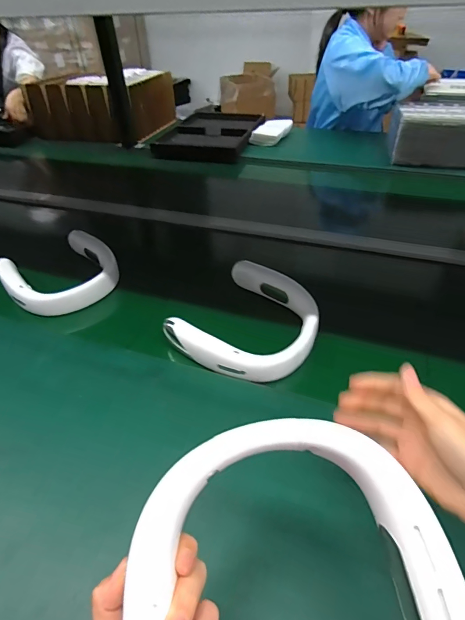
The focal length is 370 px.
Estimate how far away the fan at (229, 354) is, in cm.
57.2
